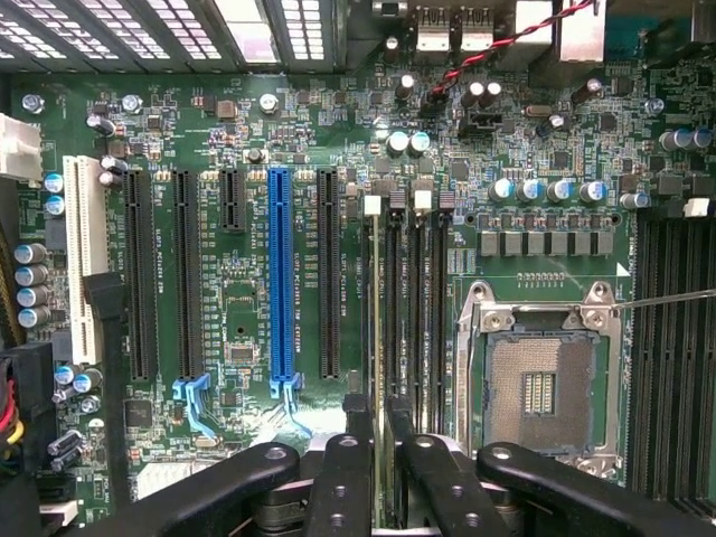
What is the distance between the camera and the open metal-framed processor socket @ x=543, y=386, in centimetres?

Around 20.0 centimetres.

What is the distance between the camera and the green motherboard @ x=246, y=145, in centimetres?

Around 19.1 centimetres.

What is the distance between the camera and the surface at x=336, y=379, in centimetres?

Around 19.9 centimetres.

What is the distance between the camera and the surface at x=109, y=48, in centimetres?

Around 16.4 centimetres.

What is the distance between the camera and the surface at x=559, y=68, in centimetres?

Around 17.1 centimetres.

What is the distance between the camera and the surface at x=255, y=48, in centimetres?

Around 16.7 centimetres.

